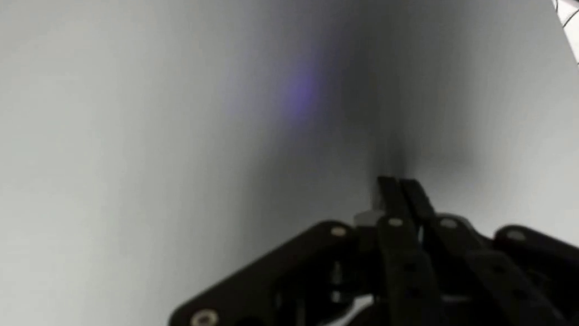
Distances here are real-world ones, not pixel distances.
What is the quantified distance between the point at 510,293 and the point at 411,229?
0.127 feet

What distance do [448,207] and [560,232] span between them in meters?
0.05

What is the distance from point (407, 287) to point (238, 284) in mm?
41

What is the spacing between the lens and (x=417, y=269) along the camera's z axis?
9.8 centimetres

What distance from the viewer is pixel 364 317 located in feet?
0.30

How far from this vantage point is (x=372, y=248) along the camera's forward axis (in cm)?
11.9

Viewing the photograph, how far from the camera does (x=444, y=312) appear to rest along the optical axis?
8.1 cm

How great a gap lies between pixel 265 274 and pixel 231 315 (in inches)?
0.64

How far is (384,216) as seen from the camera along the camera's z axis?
13.4cm

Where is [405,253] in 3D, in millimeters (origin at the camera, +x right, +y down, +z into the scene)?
(31, 24, 106)

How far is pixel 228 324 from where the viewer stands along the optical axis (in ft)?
0.29

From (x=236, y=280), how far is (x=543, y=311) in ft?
0.23

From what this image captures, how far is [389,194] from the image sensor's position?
0.15 metres

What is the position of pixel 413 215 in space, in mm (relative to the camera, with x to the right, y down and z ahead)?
(45, 19, 145)

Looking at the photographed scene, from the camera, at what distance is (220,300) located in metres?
0.10

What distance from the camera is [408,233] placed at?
0.393 feet

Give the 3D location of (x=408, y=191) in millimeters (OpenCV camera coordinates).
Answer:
(47, 11, 159)
